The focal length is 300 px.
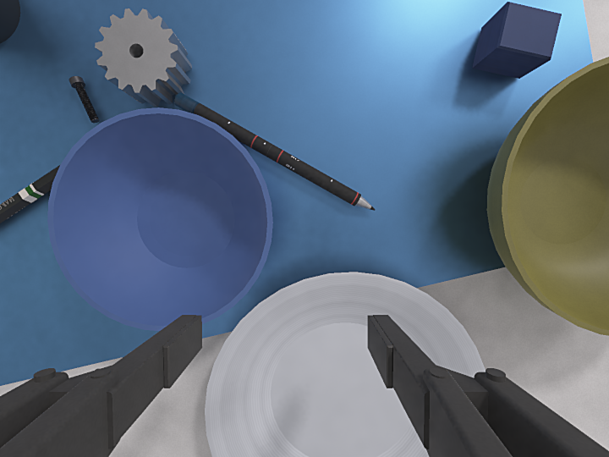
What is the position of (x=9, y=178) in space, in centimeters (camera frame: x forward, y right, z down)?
(19.6, -19.5, -3.3)

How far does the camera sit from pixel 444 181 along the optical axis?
0.201 m

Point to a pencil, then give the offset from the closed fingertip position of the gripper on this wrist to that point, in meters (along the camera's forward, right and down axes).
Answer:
[27, 195], offset (0.051, -0.166, -0.068)

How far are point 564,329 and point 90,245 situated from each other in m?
0.317

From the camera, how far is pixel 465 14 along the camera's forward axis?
19.5cm

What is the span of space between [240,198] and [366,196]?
83 mm

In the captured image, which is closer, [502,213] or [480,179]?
[502,213]

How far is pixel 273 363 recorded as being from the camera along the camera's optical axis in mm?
201

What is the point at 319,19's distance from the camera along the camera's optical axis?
0.194m

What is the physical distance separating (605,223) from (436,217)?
11.3 cm

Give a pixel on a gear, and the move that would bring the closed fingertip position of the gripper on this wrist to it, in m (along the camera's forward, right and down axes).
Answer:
[150,65], offset (0.035, -0.080, -0.141)

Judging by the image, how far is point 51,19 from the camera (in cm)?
19.1

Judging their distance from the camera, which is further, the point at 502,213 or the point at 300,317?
the point at 300,317

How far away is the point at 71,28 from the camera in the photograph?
7.54 inches

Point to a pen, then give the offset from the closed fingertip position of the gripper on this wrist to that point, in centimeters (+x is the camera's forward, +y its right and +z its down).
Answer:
[273, 152], offset (5.3, -1.1, -9.5)

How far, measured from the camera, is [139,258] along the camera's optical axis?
0.192 meters

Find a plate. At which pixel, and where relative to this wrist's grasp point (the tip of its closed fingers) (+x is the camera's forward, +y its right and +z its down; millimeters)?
[325, 371], offset (67, 23, 50)

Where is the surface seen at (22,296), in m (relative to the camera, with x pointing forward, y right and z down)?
(0.201, -0.191, 0.046)

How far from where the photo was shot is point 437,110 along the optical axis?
19.8cm

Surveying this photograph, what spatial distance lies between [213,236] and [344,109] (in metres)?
0.121

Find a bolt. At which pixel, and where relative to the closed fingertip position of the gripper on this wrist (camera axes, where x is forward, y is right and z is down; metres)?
[84,97], offset (0.052, -0.131, -0.130)

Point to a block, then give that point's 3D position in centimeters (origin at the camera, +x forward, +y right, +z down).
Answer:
(517, 40), at (17.1, 12.2, -10.8)

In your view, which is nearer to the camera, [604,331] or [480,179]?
[604,331]
